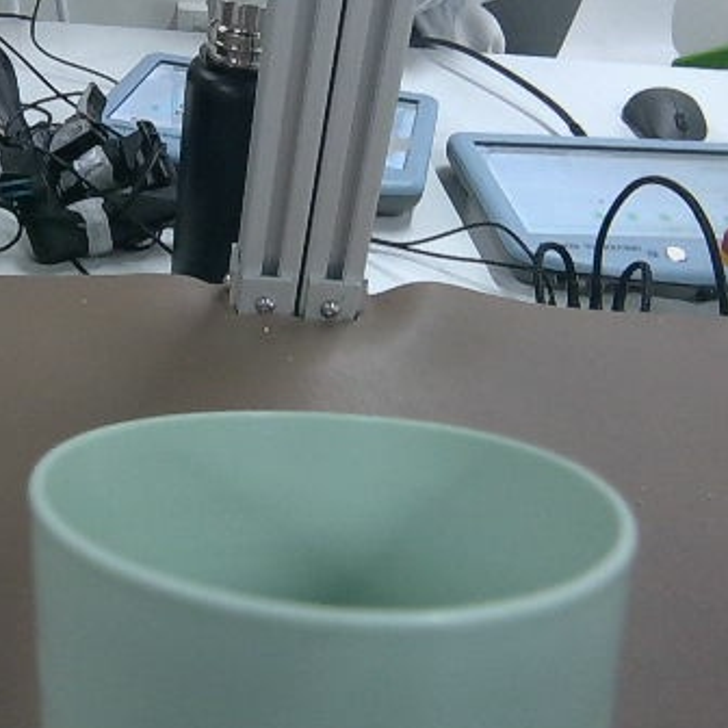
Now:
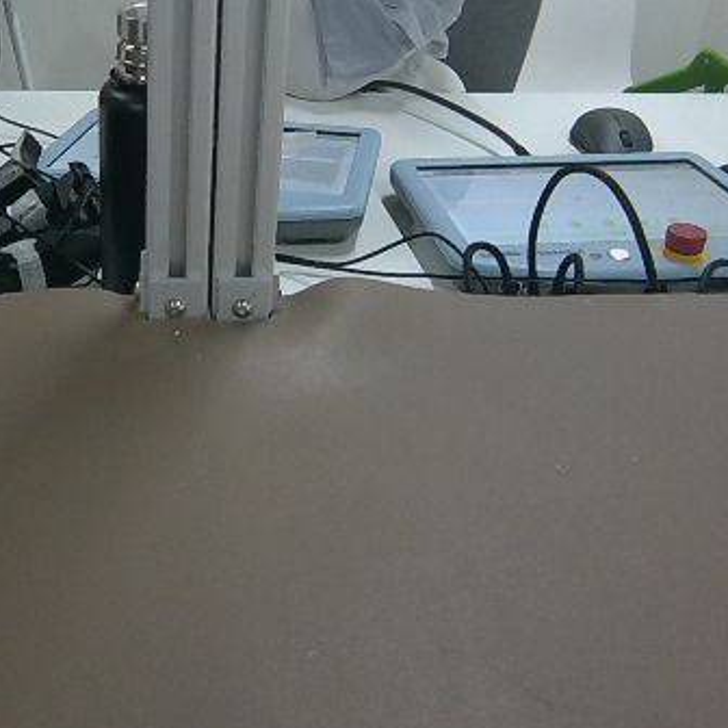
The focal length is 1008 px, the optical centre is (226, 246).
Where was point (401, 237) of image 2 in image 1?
[462, 222]
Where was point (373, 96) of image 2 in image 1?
[422, 53]
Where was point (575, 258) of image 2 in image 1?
[641, 265]
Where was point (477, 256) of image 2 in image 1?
[546, 257]
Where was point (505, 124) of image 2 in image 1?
[558, 96]
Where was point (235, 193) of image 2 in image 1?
[336, 201]
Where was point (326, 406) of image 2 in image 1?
[413, 419]
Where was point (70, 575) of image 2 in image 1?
hidden
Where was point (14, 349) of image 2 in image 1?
[108, 337]
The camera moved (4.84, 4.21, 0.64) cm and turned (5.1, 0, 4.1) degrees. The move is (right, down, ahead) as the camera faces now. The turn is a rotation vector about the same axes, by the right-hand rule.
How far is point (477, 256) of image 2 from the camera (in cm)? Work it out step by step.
Same point in image 1: (546, 257)
Lens distortion: small
Corrected for the turn = (546, 257) rotated by (-5.1, 0, -4.1) degrees = (550, 324)
Disparity in x = 550 - 477 = 73 px
Pixels from centre = 550 - 226 = 324 px
Depth = (focal length × move right - pixels from centre × move ahead) / disparity = (1008 × 4.84 - 324 × 0.64) / 73 = (4878.72 - 207.36) / 73 = 4671.36 / 73 = 64.0 cm
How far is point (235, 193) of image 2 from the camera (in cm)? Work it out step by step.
Same point in image 1: (336, 201)
Lens distortion: small
Corrected for the turn = (336, 201) rotated by (-5.1, 0, -4.1) degrees = (336, 283)
Disparity in x = 336 - 235 = 101 px
Pixels from centre = 336 - 226 = 110 px
Depth = (focal length × move right - pixels from centre × move ahead) / disparity = (1008 × 4.84 - 110 × 0.64) / 101 = (4878.72 - 70.4) / 101 = 4808.32 / 101 = 47.6 cm
